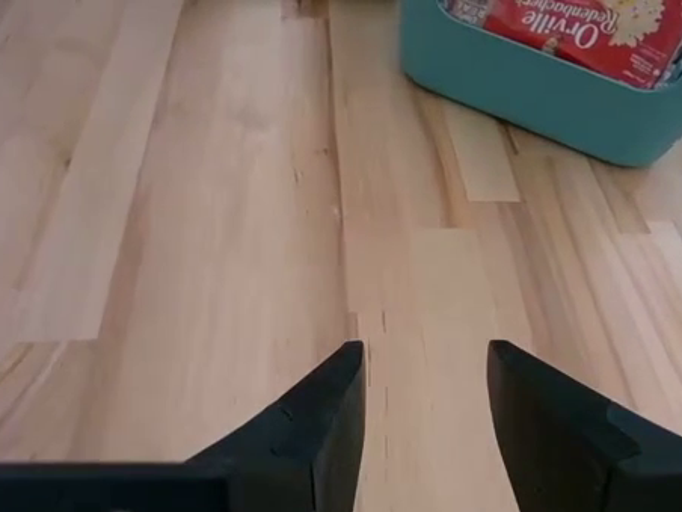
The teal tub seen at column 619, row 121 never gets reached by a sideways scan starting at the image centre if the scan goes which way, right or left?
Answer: left
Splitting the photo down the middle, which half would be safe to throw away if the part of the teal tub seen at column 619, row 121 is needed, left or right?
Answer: left
